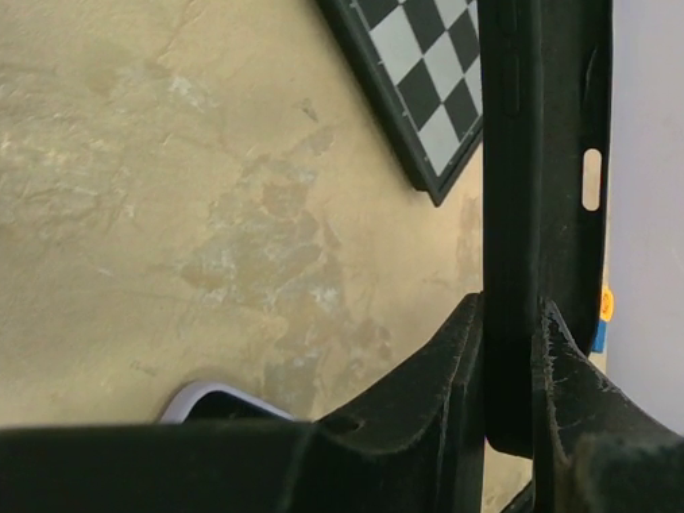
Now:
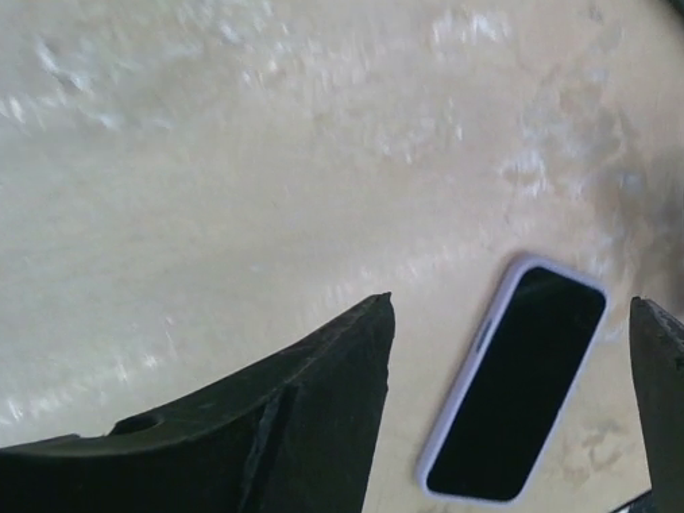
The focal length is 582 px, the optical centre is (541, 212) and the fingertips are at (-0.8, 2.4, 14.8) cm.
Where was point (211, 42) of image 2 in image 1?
out of view
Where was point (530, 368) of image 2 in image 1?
out of view
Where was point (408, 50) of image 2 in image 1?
[74, 94]
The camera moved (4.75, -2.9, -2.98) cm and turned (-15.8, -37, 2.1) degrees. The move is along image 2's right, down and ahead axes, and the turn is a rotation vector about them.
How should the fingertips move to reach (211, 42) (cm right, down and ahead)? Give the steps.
Match in image 1: out of view, so can't triangulate
Depth by eye ≈ 24.6 cm
Right of the camera ≈ -14.2 cm
Down from the camera ≈ -7.3 cm
From the fingertips = (right, down, depth) - fingertips = (-14.2, -7.3, 24.6) - (-0.8, 2.4, 14.8) = (-13.4, -9.7, 9.8) cm
Between the fingers? no
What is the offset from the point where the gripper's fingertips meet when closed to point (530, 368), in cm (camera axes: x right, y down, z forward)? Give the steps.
Match in image 1: out of view, so can't triangulate
Depth by eye ≈ 34.6 cm
Right of the camera = (x - centre x) × depth / focal length = (530 - 541) × 34.6 / 582 = -0.7 cm
Down from the camera = (y - centre y) × depth / focal length = (368 - 212) × 34.6 / 582 = 9.3 cm
From the fingertips = (right, down, depth) - fingertips = (-0.7, 9.3, 34.6) - (-0.8, 2.4, 14.8) = (0.1, 6.9, 19.8) cm
Between the fingers? no
